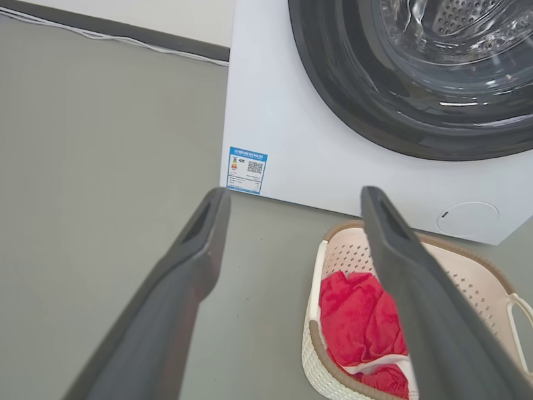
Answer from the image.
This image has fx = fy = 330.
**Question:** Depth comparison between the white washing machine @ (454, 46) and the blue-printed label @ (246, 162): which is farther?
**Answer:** blue-printed label

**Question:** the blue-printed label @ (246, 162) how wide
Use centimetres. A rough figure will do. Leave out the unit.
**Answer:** 7

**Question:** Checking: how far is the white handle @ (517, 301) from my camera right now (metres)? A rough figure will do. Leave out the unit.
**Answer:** 0.47

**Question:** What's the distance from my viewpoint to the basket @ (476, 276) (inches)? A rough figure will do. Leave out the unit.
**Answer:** 21

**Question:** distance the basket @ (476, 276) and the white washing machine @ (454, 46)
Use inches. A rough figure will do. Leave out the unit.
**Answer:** 14

